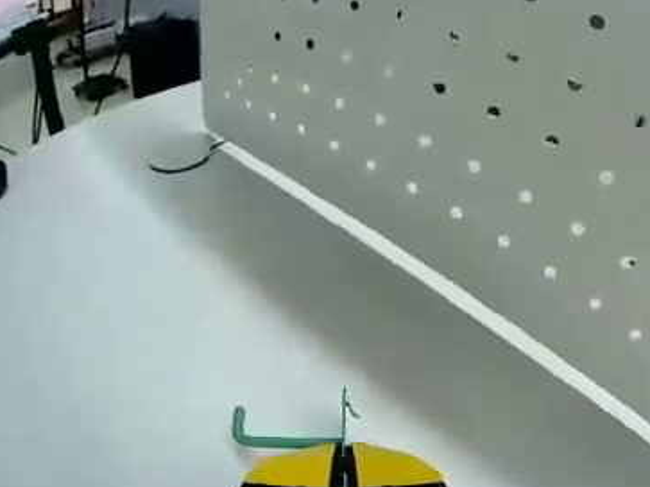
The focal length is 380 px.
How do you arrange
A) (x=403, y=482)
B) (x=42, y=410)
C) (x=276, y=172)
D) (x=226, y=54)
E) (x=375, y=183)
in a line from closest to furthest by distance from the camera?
(x=403, y=482), (x=42, y=410), (x=375, y=183), (x=226, y=54), (x=276, y=172)

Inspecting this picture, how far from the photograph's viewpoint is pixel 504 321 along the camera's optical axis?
0.182 metres

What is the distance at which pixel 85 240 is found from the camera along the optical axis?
0.202 meters

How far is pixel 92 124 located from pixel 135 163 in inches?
4.68

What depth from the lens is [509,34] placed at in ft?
0.371

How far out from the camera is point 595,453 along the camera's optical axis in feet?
0.414

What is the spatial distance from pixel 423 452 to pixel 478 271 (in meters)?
0.090

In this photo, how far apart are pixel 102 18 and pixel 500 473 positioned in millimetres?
5034

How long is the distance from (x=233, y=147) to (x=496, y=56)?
217 millimetres

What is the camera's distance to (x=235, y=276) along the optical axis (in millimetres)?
193

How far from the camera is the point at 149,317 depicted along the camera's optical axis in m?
0.169

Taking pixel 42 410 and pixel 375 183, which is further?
pixel 375 183

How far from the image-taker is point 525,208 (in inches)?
5.60

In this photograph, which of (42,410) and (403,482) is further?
(42,410)

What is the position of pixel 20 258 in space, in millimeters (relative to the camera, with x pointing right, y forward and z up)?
(-196, 185, -5)

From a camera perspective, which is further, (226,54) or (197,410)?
(226,54)

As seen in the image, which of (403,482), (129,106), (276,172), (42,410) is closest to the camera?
(403,482)

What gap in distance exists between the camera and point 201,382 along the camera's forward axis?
14.8cm

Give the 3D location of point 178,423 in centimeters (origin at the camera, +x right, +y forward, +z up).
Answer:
(-6.0, 13.2, -7.1)

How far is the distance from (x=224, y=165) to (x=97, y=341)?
0.521ft

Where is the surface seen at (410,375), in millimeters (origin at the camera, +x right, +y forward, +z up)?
(38, 159, -59)

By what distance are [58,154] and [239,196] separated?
19.7 cm

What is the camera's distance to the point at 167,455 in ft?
0.398
